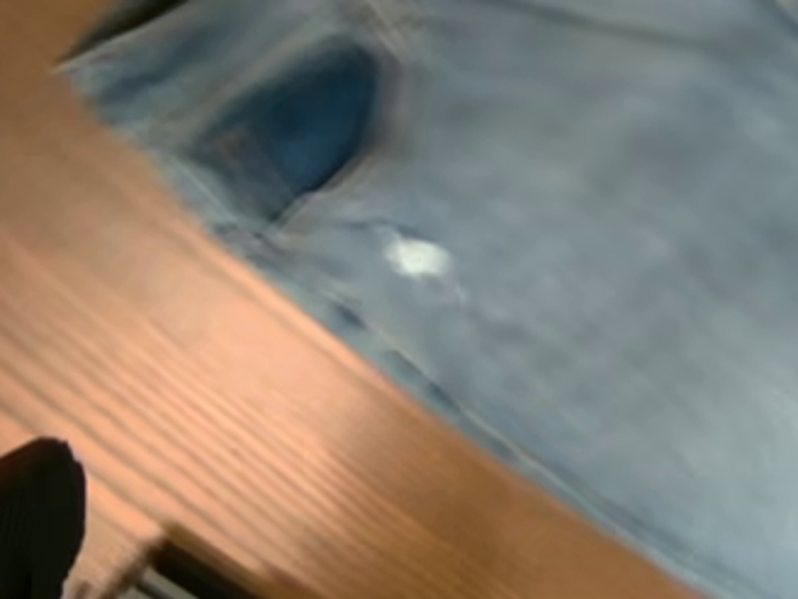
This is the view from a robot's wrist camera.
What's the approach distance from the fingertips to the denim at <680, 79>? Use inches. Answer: 8.5 in
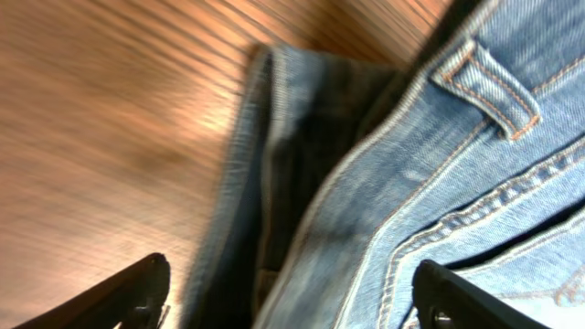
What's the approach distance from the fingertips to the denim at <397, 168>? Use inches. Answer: 0.8 in
